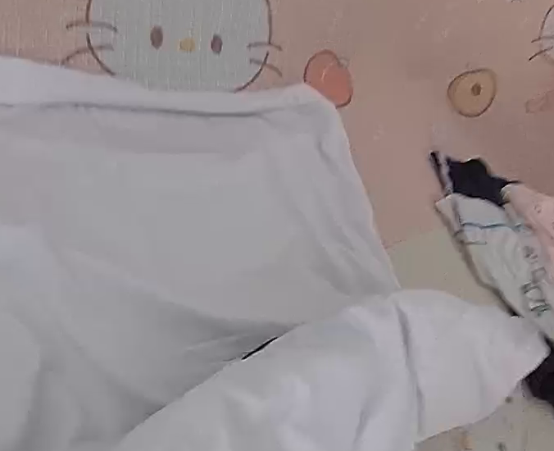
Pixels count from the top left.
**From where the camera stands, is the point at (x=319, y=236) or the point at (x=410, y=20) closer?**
point at (x=319, y=236)

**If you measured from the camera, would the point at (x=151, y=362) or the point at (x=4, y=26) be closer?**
point at (x=151, y=362)

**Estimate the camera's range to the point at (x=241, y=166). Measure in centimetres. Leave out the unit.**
38.0

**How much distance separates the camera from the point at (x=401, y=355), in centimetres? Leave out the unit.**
25.8

